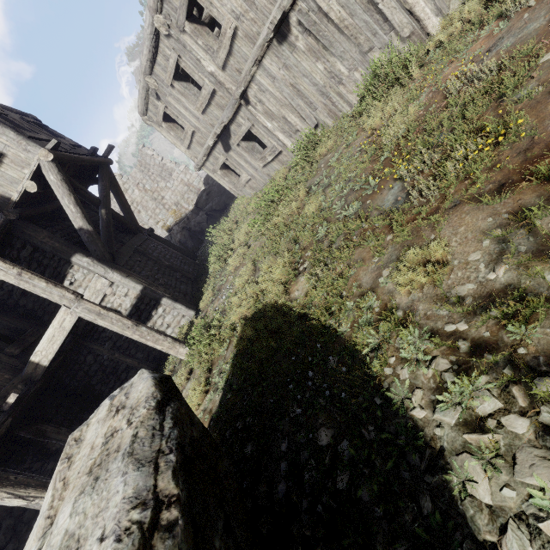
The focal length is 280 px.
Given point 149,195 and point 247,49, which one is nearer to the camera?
point 247,49

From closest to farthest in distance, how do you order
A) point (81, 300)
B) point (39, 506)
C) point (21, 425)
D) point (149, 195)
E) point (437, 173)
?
point (437, 173), point (39, 506), point (81, 300), point (21, 425), point (149, 195)

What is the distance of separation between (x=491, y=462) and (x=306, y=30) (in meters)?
8.01

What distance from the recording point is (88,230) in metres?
8.24

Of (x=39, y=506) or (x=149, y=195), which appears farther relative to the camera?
(x=149, y=195)

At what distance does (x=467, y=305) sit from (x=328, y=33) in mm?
6745

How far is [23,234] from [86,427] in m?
8.15

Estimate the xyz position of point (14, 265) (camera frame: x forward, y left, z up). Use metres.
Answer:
(6.25, 5.92, 0.22)

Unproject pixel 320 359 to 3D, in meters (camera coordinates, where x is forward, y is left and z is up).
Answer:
(3.21, -0.54, -0.99)

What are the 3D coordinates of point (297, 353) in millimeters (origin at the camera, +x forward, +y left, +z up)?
(3707, -307, -1060)

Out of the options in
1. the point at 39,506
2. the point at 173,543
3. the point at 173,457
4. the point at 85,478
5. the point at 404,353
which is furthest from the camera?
the point at 39,506

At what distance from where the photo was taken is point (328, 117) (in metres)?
7.71

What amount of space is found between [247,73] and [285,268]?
6.05 meters

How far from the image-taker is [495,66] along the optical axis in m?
3.38

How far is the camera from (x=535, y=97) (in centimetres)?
275

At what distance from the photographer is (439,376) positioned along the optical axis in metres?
2.11

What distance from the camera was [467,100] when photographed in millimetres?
3336

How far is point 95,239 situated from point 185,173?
18055 millimetres

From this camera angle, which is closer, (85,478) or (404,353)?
(85,478)

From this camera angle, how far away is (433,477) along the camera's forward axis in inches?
71.4

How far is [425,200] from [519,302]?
1.68 metres

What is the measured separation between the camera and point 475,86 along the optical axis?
3.52 meters

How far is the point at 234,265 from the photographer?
8297mm
